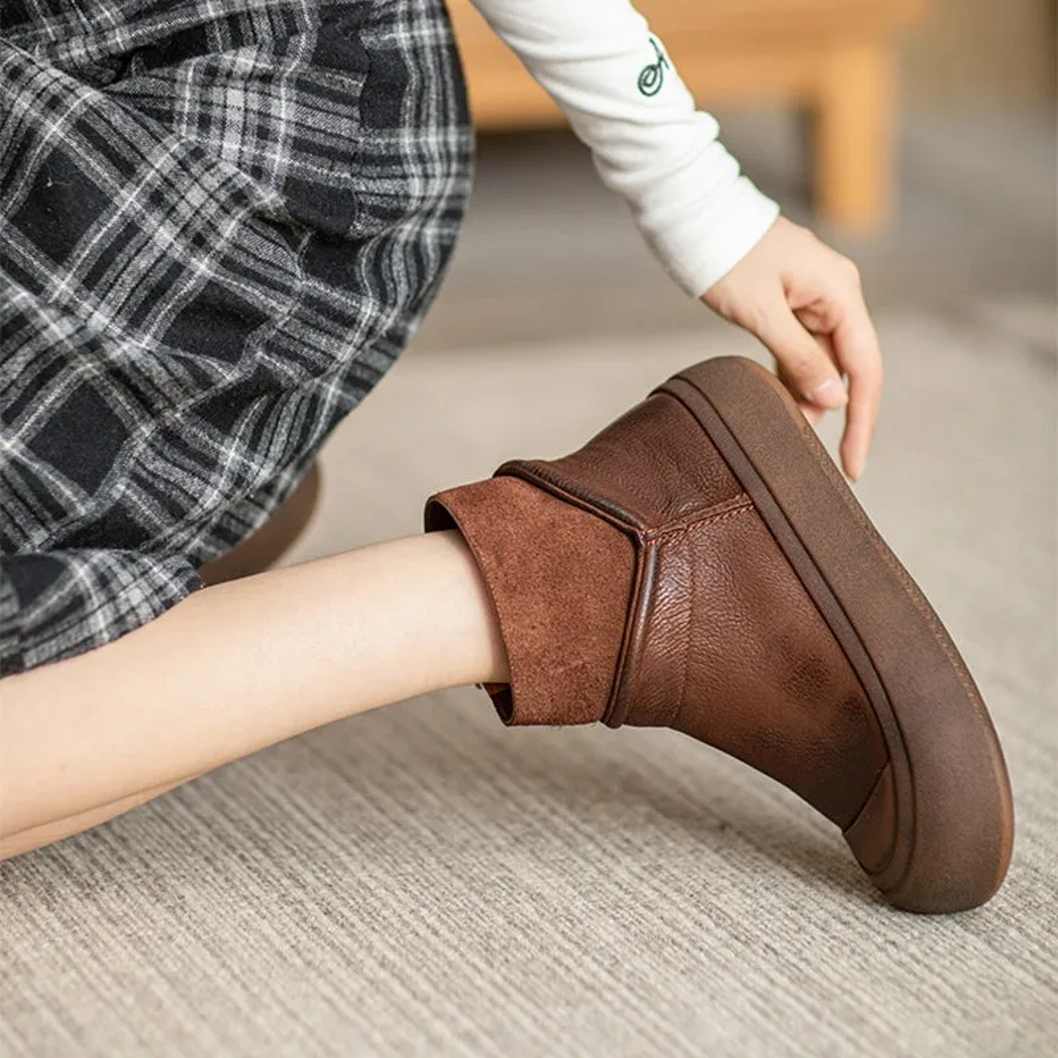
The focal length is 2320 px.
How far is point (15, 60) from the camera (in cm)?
91.1
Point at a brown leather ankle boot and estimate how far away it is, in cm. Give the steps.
Location: (743, 623)
Opposite edges: (537, 460), (1009, 841)
Apparent size = √((1009 − 537)² + (841 − 460)²) = 607 px
Real size ≈ 24.4 cm
Depth = focal length × real size / apparent size = 2320 × 24.4 / 607 = 93.3 cm
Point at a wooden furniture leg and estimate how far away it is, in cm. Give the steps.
Location: (856, 135)
Opposite edges: (851, 228), (860, 44)
Apparent size = √((860 − 851)² + (228 − 44)²) = 184 px
Real size ≈ 16.6 cm
Depth = focal length × real size / apparent size = 2320 × 16.6 / 184 = 209.3 cm
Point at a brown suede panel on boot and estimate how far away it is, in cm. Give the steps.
Location: (545, 594)
Opposite edges: (503, 478), (593, 721)
Apparent size = √((593 − 503)² + (721 − 478)²) = 259 px
Real size ≈ 10.3 cm
Depth = focal length × real size / apparent size = 2320 × 10.3 / 259 = 92.3 cm
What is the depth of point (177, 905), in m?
0.957
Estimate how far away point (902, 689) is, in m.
0.915
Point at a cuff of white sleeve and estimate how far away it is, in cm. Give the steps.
Location: (716, 238)
Opposite edges: (669, 274), (770, 199)
Apparent size = √((770 − 669)² + (274 − 199)²) = 126 px
Real size ≈ 5.5 cm
Depth = focal length × real size / apparent size = 2320 × 5.5 / 126 = 101.3 cm
